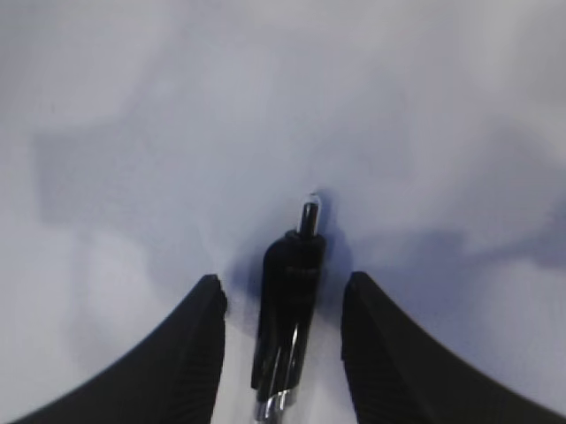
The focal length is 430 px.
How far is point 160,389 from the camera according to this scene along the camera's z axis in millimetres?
67

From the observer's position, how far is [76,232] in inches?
5.19

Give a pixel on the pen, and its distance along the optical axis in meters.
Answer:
(291, 330), 0.116 meters

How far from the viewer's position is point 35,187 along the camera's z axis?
131 millimetres

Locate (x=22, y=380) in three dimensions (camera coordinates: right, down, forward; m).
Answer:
(-0.087, 0.062, 0.145)

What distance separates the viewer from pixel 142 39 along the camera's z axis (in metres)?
0.119

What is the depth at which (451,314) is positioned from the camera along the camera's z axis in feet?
0.390

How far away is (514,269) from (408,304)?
0.029 m

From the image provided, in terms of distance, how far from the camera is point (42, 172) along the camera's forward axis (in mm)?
130

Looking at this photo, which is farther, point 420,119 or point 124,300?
point 124,300

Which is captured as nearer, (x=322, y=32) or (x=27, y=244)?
(x=322, y=32)

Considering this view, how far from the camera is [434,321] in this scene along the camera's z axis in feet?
0.394

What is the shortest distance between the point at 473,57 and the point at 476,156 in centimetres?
2.5

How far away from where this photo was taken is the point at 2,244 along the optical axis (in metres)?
0.137

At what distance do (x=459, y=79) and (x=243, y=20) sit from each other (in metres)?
0.057

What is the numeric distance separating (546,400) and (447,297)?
40mm

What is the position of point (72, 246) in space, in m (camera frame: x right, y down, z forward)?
(-0.064, 0.016, 0.133)
